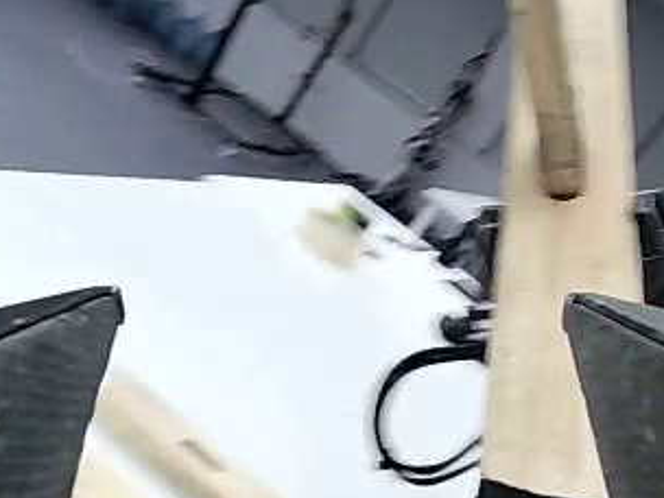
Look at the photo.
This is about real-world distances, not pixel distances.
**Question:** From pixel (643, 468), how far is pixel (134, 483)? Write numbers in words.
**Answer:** three hundred eighty-seven millimetres

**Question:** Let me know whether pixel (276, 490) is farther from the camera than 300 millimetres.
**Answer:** yes

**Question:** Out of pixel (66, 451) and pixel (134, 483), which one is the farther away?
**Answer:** pixel (134, 483)

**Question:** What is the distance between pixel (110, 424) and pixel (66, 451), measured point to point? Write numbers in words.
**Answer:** three hundred seventy-two millimetres

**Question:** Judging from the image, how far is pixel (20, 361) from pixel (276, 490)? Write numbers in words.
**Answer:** four hundred forty-one millimetres

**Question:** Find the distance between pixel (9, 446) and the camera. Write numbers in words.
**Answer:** seventy-one millimetres

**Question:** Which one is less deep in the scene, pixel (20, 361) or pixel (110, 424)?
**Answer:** pixel (20, 361)

